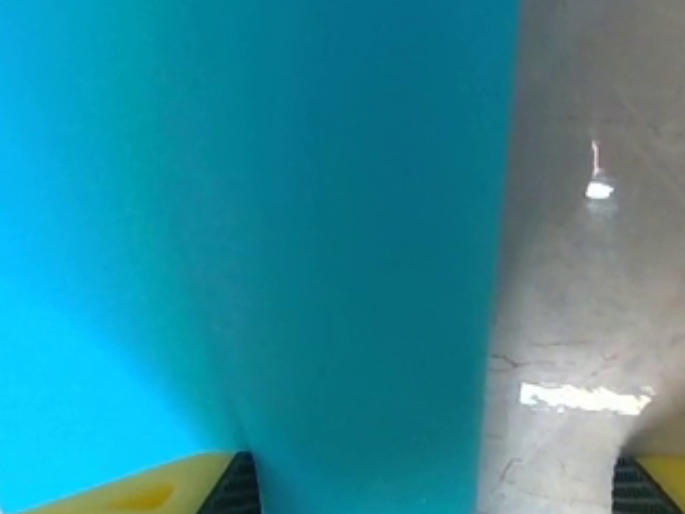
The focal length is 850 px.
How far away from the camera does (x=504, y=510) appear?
4.06 inches

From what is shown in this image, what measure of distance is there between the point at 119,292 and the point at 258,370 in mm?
18

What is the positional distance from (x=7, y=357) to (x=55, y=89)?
49mm

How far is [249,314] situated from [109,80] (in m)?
0.028

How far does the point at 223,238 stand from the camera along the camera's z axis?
0.087 metres

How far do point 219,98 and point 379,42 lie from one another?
18 millimetres

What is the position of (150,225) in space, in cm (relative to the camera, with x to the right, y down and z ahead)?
(-2.0, -0.3, 9.1)

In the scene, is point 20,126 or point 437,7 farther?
point 20,126

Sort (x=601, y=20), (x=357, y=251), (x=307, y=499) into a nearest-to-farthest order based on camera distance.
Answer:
(x=601, y=20)
(x=357, y=251)
(x=307, y=499)

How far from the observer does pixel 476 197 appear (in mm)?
74

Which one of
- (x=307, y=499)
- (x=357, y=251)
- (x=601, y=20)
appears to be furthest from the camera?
(x=307, y=499)

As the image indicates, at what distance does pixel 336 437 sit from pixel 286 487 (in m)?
0.014

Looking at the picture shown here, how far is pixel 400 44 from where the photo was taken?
0.218ft

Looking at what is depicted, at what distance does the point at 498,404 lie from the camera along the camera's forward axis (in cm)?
9.2

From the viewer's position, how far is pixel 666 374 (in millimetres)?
80

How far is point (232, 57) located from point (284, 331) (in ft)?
0.102

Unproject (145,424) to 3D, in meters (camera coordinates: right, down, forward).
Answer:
(-0.025, 0.021, 0.114)

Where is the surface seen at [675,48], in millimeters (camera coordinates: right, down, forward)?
(25, -15, 60)

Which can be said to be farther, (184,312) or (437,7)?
(184,312)

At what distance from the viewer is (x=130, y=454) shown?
0.121 meters

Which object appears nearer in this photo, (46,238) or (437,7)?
(437,7)

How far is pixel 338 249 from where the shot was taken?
8.2 centimetres

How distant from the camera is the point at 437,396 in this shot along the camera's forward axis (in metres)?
0.091
